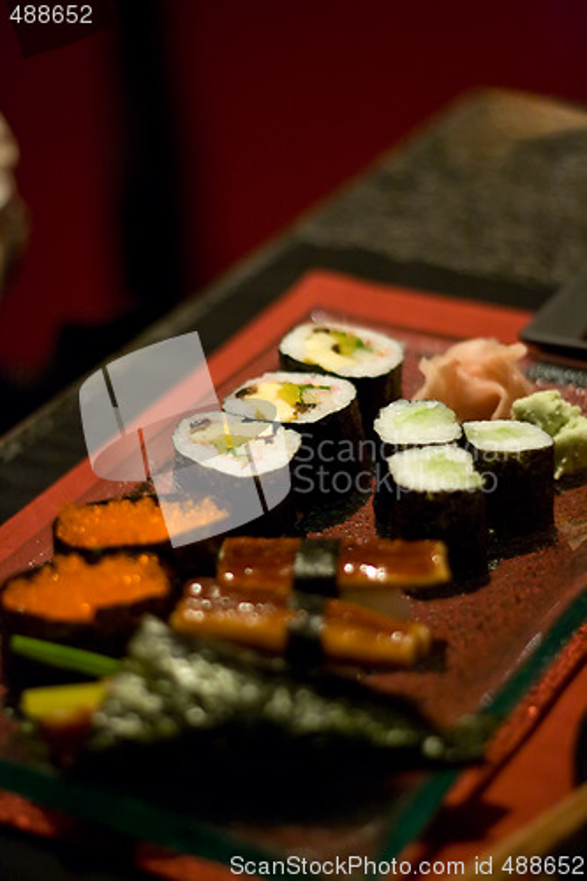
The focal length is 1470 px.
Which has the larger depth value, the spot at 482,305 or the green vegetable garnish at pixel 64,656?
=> the spot at 482,305
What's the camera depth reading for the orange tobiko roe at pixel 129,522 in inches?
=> ~17.8 inches
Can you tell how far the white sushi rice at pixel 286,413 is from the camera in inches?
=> ~20.3 inches
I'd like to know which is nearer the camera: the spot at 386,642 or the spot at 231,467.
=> the spot at 386,642
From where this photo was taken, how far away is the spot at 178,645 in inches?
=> ~16.0 inches
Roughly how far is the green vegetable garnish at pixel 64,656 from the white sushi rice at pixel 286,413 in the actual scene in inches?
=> ~5.4 inches
